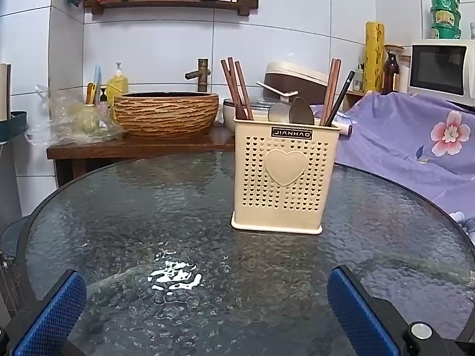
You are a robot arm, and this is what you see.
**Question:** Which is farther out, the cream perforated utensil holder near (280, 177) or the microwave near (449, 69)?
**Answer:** microwave

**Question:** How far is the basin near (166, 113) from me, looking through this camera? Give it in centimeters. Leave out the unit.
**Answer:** 92.9

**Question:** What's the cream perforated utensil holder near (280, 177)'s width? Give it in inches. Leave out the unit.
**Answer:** 5.1

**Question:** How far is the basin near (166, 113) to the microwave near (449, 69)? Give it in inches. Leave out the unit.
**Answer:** 41.5

